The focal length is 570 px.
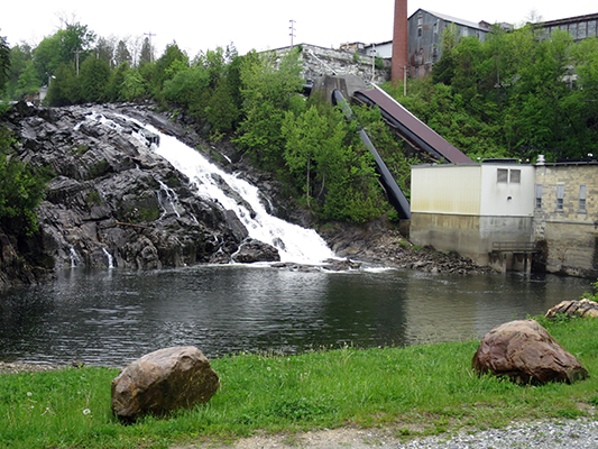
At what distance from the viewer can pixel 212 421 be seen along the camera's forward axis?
8.61 m

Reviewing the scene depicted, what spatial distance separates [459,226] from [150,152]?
25.4m

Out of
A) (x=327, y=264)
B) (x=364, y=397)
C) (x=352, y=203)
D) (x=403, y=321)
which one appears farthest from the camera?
(x=352, y=203)

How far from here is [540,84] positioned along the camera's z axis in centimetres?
5759

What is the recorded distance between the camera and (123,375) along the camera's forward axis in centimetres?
898

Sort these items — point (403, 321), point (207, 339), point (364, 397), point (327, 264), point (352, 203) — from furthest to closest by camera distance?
point (352, 203)
point (327, 264)
point (403, 321)
point (207, 339)
point (364, 397)

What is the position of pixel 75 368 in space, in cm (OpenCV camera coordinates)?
(-565, 365, 1443)

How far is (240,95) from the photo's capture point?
2408 inches

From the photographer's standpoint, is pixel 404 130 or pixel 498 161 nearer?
pixel 498 161

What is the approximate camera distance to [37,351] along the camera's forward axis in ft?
59.8

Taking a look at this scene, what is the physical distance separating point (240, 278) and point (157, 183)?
538 inches

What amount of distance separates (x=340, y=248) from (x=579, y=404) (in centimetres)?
3735

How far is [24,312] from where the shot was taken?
2367 centimetres

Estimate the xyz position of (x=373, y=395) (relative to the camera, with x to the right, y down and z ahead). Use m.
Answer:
(1.26, 2.92, 9.78)

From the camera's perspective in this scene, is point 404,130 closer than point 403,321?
No

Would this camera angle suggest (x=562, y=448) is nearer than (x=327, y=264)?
Yes

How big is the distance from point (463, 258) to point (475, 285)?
291 inches

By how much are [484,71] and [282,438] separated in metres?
64.4

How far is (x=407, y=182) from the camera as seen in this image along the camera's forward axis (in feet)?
168

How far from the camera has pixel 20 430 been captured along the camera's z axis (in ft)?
26.6

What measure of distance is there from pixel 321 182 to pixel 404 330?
104ft

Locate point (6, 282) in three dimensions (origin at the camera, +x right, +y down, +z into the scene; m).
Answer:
(-14.91, 2.94, 29.01)

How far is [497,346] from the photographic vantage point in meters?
10.9
